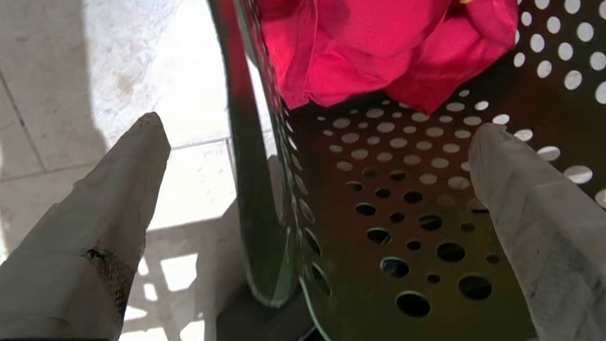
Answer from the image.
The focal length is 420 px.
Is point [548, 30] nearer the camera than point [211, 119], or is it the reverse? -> point [548, 30]
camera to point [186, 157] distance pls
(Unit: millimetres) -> 468
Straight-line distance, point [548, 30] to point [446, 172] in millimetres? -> 136
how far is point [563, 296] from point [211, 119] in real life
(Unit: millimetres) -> 410
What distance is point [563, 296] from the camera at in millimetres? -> 80
